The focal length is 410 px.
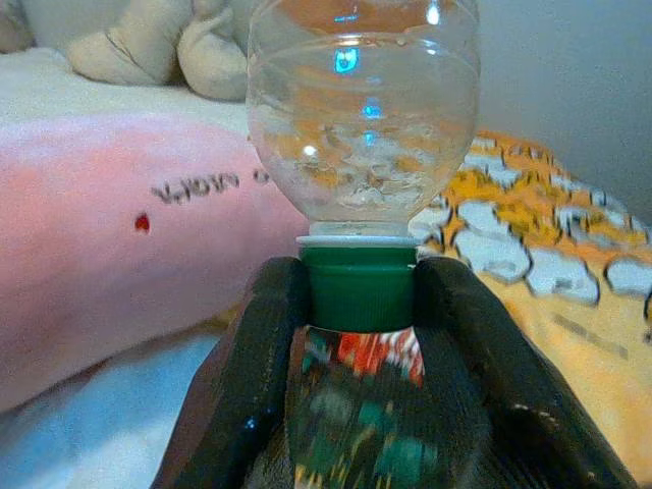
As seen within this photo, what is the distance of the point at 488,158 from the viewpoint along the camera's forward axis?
38.45 inches

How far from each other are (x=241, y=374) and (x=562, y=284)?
52.5 cm

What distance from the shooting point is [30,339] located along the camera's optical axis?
0.643 ft

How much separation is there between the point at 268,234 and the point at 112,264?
0.096 m

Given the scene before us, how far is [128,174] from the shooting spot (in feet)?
0.790

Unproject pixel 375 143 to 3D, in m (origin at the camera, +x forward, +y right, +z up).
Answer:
(0.099, 0.012, 0.023)

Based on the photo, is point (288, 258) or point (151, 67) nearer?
point (288, 258)

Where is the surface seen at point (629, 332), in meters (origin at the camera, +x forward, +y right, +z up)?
(0.426, 0.313, -0.094)

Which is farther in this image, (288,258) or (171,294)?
(171,294)

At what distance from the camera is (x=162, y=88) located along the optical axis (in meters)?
1.076

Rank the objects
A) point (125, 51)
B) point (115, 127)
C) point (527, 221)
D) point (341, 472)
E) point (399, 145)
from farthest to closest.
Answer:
point (125, 51) → point (527, 221) → point (115, 127) → point (341, 472) → point (399, 145)

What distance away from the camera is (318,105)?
0.332 feet

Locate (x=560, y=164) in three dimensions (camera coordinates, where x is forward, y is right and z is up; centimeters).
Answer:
(111.3, 63.4, 20.7)

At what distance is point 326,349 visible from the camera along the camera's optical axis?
310mm

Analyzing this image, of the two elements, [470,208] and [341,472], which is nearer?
[341,472]

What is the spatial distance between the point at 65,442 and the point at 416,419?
8.22 inches

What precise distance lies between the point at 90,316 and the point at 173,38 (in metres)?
1.018

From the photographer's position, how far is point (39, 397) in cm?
25.7

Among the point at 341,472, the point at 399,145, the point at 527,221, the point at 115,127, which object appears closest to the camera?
the point at 399,145

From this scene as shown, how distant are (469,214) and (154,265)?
532 mm

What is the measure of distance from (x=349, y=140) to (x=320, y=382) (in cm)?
22.2

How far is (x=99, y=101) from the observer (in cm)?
88.3

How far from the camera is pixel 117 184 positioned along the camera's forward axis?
0.767 ft
